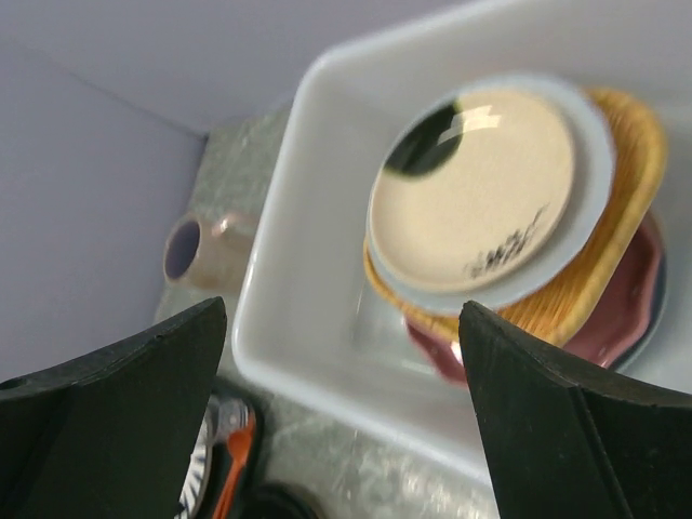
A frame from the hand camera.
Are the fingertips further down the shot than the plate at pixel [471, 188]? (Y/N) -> Y.
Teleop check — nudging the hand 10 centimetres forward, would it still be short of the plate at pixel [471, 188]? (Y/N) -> Y.
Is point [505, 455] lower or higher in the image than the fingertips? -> Lower.
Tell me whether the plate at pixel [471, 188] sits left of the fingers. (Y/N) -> N.
